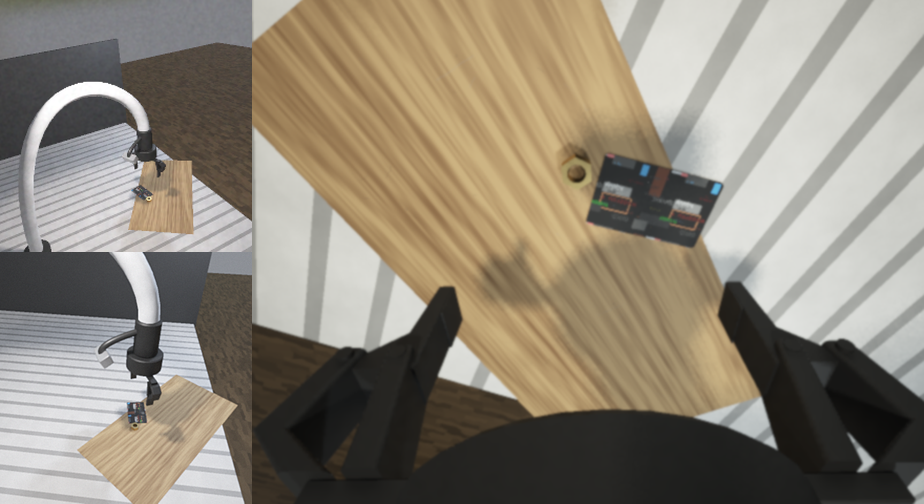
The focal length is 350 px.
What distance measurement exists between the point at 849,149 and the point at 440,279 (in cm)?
30.9

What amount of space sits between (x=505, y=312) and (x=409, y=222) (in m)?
0.106

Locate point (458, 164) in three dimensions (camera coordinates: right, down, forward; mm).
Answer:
(-89, -59, 237)

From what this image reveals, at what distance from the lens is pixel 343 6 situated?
19.0cm

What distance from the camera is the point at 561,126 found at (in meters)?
0.225

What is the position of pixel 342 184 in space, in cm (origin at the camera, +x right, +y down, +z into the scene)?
(-17.3, -4.7, 24.2)

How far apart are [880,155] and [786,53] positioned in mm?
99

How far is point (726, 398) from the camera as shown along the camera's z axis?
1.198 ft

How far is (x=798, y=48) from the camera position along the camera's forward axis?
0.207 m

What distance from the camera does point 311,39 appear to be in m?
0.198

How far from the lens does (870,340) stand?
0.326 metres

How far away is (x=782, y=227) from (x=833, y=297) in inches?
3.52

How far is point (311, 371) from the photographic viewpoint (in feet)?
4.021

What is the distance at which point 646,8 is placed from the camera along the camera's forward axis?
19.5 centimetres

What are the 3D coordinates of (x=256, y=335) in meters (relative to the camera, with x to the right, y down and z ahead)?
(-1.095, 0.276, 1.134)

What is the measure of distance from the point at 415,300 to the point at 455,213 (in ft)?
0.310

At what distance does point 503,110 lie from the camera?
0.220 m
